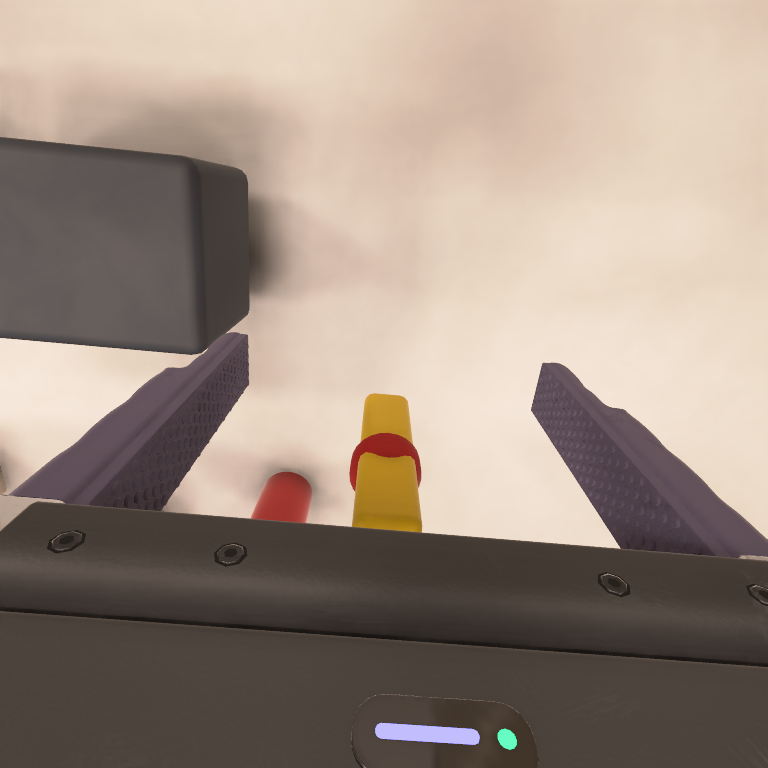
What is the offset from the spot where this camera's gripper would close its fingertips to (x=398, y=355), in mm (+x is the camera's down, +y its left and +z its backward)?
(-23, -10, -249)

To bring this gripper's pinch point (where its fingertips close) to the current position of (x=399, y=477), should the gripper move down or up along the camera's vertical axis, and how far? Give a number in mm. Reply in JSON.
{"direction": "down", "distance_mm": 46}

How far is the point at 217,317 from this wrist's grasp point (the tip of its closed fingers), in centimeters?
16.9

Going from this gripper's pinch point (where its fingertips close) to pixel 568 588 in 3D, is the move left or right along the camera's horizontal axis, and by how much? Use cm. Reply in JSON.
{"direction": "right", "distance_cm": 2.3}

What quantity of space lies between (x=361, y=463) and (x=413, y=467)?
0.024m

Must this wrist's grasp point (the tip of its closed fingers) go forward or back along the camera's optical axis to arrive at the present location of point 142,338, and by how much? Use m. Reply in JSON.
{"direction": "forward", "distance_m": 0.088}

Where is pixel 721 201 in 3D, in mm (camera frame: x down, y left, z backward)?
(-159, -294, -405)

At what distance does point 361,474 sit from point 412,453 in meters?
0.032

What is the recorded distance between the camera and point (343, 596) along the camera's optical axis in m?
0.065

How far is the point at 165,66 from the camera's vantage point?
1.214ft

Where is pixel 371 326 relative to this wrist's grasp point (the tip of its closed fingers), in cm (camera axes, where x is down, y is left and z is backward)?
(-5.0, 1.6, -23.9)

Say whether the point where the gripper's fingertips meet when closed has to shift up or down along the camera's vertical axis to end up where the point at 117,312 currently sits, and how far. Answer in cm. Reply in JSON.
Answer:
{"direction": "up", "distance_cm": 4.0}

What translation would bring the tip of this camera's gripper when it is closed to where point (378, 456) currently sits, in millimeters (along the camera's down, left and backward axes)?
(39, 7, -13)

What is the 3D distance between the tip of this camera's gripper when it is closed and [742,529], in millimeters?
134

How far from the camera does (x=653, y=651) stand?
62 mm

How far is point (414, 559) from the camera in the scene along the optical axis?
0.072 meters

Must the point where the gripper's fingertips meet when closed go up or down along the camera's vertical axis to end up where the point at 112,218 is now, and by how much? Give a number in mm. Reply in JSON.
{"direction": "up", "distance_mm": 91}

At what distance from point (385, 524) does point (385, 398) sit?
0.384ft

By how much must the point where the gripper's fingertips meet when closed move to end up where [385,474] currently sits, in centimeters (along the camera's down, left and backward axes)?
(4.5, 0.4, 0.1)

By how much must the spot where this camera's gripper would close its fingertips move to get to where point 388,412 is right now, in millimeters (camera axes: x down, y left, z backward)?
(21, 2, -60)
